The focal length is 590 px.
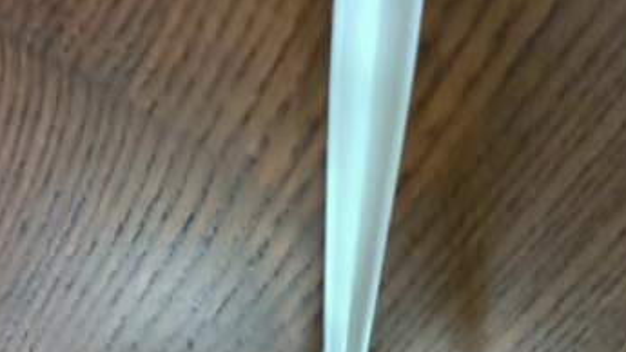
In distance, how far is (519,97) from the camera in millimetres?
84

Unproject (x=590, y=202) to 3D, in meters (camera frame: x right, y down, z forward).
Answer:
(0.043, 0.004, 0.088)

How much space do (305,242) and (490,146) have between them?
3.3cm

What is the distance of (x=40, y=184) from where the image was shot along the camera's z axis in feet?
0.328

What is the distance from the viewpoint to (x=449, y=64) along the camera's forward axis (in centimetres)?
8.4

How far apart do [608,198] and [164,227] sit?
0.235 ft

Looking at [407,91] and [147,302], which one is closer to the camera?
[407,91]

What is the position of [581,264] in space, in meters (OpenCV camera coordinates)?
(0.044, 0.014, 0.091)

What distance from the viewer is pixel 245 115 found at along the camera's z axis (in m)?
0.091

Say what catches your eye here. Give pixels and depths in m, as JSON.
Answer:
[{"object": "white spoon", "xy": [363, 180], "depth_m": 0.090}]

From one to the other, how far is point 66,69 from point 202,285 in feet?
0.129

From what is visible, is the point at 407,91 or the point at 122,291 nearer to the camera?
the point at 407,91

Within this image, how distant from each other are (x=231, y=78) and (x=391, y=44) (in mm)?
24

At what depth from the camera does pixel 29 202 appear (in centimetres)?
10.1

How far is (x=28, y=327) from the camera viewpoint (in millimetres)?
110

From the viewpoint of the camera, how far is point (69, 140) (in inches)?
3.80

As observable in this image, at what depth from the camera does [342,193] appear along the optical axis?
0.091 meters
